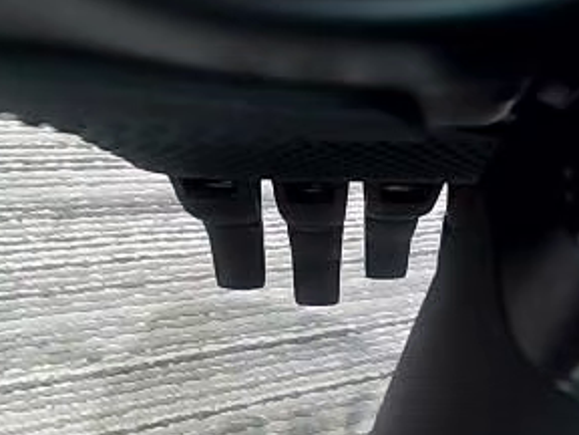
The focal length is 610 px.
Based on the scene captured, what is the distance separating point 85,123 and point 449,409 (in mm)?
49

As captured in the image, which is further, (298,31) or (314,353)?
(314,353)

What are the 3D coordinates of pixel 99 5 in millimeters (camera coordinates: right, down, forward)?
(-15, -17, 54)

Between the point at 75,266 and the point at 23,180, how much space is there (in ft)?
0.142

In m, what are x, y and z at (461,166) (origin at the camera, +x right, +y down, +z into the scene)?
(0.021, -0.006, 0.074)

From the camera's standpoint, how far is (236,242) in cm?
15.3

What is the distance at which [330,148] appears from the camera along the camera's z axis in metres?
0.074

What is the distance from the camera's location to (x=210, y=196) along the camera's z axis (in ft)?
0.407

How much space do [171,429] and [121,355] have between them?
33 millimetres

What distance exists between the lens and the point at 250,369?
0.784ft

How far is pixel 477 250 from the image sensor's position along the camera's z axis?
60mm

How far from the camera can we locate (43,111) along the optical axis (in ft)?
0.220

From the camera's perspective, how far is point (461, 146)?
6.8 centimetres

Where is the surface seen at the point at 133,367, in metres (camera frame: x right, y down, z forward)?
(-0.056, 0.055, 0.228)

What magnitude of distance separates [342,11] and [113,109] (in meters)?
0.026

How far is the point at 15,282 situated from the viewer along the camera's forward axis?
237mm

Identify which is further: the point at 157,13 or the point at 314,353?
the point at 314,353

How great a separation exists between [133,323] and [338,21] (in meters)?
0.204

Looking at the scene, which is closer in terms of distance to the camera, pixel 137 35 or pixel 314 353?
pixel 137 35

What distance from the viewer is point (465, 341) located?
5.9 centimetres
